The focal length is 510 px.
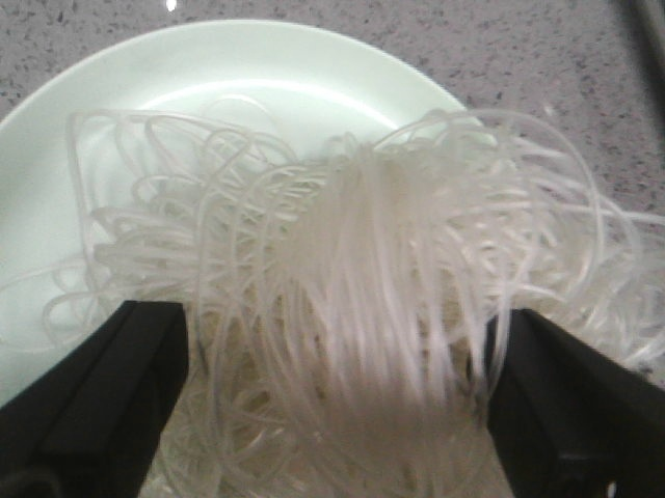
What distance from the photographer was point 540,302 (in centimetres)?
11.6

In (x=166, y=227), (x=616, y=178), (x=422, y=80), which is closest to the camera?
(x=166, y=227)

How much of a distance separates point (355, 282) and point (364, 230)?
11 mm

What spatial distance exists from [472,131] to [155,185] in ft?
0.33

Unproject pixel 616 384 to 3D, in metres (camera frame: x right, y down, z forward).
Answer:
(0.043, 0.024, 0.077)

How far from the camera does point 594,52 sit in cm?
21.9

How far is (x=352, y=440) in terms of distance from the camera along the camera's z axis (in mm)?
95

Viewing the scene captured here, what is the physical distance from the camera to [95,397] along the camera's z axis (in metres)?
0.08

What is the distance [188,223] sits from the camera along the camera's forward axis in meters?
0.14

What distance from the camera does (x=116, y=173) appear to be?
15.9cm

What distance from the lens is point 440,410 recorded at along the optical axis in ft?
0.31

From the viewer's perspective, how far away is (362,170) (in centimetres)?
11.3

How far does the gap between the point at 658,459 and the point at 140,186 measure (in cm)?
14.5

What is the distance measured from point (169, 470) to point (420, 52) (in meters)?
0.16

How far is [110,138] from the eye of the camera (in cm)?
15.9

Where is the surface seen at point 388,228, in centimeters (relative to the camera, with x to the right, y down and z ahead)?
(1.1, 0.1, 10.2)

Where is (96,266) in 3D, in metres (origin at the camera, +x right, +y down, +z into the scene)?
(-0.068, 0.012, 0.147)

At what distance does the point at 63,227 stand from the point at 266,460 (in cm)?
9.3

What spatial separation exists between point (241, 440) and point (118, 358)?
1.39 inches

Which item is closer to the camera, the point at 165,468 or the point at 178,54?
the point at 165,468

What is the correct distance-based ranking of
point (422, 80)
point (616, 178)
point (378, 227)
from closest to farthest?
1. point (378, 227)
2. point (422, 80)
3. point (616, 178)

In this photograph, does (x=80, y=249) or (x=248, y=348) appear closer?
(x=248, y=348)
